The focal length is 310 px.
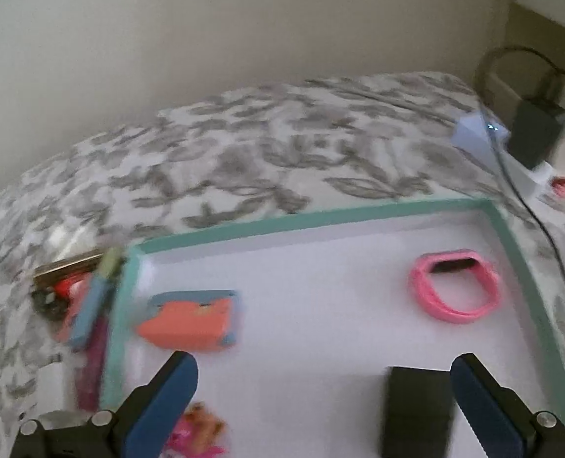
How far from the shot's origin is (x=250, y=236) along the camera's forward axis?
0.232m

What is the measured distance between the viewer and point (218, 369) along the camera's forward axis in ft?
0.607

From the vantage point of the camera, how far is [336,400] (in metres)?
0.159

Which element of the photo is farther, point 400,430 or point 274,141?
point 274,141

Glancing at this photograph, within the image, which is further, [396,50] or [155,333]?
[396,50]

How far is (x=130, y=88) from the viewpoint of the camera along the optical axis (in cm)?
46.6

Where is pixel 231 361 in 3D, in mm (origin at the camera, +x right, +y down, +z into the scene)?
(-36, 87, 187)

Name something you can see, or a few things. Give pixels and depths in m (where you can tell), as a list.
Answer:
- pink band [457, 292]
- black charger [417, 413]: 0.120 m
- pink doll [197, 436]: 0.141 m
- teal-rimmed white tray [316, 216]: 0.219 m

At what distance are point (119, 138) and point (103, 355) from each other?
1.202 ft

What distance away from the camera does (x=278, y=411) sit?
0.528 feet

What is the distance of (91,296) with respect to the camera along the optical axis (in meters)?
0.219

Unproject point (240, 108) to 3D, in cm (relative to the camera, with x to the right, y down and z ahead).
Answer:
(-6.2, -17.1, 40.4)

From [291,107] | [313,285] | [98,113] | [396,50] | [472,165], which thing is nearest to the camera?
[313,285]

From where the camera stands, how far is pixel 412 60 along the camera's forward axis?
43.9cm

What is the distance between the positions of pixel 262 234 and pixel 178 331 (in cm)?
9.4

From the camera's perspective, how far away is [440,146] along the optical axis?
0.290 meters

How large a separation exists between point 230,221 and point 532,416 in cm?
25.3

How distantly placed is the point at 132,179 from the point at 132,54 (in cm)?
27.6
